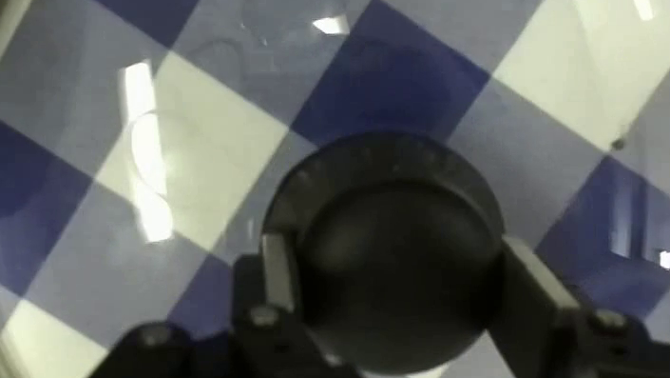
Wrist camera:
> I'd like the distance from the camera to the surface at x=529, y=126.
Approximately 20.9 cm.
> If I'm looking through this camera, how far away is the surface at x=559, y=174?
Approximately 21.3 cm.
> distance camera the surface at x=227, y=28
Approximately 19.7 cm.
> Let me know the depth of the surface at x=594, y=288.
Approximately 22.0 cm.
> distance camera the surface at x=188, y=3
Approximately 19.5 cm.
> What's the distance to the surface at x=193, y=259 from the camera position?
Approximately 20.9 cm.
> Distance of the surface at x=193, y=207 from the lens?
Approximately 20.6 cm.
